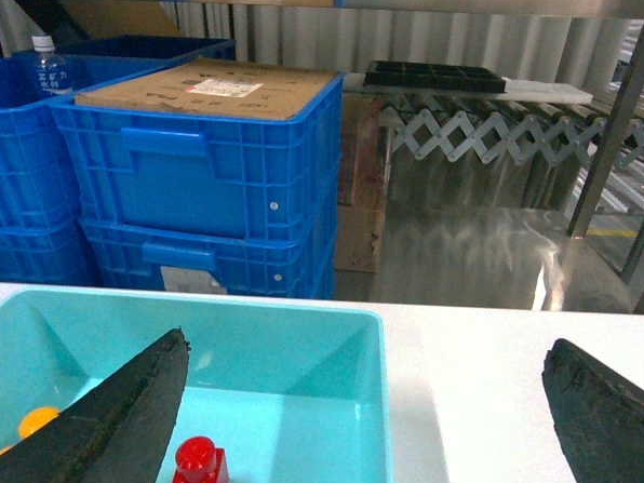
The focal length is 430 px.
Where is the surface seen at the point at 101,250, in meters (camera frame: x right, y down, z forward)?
(-0.321, 0.013, 0.631)

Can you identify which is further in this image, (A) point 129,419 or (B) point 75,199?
(B) point 75,199

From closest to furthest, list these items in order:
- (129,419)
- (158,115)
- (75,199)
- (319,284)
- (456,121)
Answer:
(129,419), (158,115), (75,199), (319,284), (456,121)

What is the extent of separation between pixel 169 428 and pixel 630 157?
171.1 cm

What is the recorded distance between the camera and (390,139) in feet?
4.56

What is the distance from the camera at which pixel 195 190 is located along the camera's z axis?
21.89 inches

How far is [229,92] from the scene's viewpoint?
676 millimetres

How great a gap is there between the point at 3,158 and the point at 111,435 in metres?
0.60

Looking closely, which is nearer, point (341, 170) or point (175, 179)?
point (175, 179)

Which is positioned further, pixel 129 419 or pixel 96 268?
pixel 96 268

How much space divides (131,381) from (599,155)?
1.36 meters

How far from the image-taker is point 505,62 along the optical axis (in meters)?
1.91

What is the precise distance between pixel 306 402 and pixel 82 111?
1.416 ft

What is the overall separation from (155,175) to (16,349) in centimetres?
25.9

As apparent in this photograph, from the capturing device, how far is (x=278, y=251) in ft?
1.87

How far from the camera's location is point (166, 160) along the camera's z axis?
1.773 feet

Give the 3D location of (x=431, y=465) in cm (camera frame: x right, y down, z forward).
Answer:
(9.1, 18.8, 35.8)

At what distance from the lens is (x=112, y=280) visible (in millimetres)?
656

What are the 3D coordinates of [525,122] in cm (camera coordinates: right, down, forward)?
(64.8, -37.9, 138.0)

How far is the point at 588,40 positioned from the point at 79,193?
2081 millimetres

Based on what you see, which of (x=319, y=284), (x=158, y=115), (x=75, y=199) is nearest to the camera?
(x=158, y=115)

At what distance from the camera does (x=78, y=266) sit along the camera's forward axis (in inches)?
25.23

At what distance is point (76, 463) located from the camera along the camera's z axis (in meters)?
0.06
